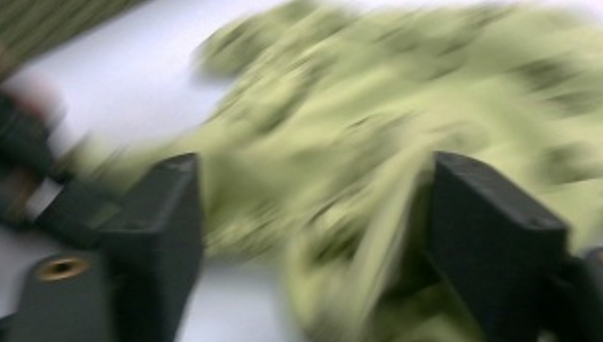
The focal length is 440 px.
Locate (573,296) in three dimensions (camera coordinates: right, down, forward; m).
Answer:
(0.044, 0.020, 0.071)

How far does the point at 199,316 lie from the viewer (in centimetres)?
18.2

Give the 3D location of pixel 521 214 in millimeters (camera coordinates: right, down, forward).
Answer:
(40, 8, 80)

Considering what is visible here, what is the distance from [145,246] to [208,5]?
0.359 metres

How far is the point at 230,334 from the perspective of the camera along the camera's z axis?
0.574ft

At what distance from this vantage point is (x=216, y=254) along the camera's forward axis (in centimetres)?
19.7

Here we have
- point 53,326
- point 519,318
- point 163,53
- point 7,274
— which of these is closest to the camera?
point 53,326

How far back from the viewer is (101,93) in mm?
305

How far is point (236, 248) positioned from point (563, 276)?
139 mm

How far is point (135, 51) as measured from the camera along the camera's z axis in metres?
0.343

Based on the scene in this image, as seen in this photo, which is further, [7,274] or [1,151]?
[7,274]

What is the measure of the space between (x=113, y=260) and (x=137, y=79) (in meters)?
0.267

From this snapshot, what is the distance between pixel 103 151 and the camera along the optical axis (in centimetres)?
25.9

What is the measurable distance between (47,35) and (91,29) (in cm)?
3.8

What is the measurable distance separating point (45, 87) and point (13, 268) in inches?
6.35

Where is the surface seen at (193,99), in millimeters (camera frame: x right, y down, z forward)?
(-71, -47, 290)

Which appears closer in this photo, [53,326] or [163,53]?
[53,326]

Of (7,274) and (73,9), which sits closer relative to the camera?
(7,274)

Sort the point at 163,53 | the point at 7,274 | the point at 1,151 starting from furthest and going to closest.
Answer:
the point at 163,53 → the point at 7,274 → the point at 1,151

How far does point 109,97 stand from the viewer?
30.0 centimetres

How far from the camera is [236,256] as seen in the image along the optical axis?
0.197m

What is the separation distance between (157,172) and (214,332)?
0.101 metres

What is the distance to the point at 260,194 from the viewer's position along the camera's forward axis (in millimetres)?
194
